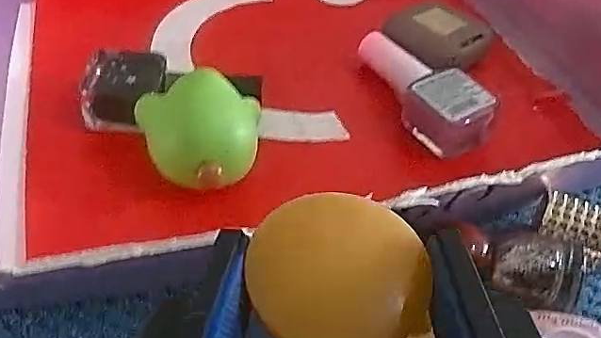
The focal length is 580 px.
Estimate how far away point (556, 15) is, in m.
0.318
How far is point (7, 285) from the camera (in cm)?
13.7
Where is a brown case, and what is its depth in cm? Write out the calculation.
Pixel: (435, 35)
Endpoints: (397, 13), (480, 60)
Size in pixels = sqrt((480 - 397)^2 + (60 - 13)^2) = 95 px
Physical size ≈ 5.0 cm
Distance from the camera = focal length * physical size / size in pixels = 580 * 5.0 / 95 = 30.5 cm
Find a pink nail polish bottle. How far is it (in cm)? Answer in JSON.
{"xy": [435, 96], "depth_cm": 25.0}
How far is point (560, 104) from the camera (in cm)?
28.8
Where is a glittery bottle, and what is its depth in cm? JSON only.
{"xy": [540, 256], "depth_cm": 18.3}
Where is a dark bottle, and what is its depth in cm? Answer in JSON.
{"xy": [119, 86], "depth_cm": 22.6}
